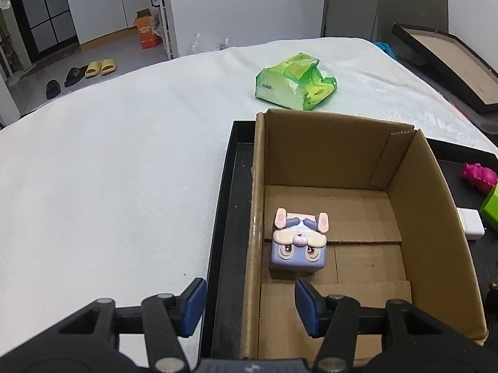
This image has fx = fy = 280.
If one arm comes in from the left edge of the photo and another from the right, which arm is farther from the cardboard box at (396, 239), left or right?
Left
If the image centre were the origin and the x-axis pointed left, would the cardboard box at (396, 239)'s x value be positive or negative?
Negative
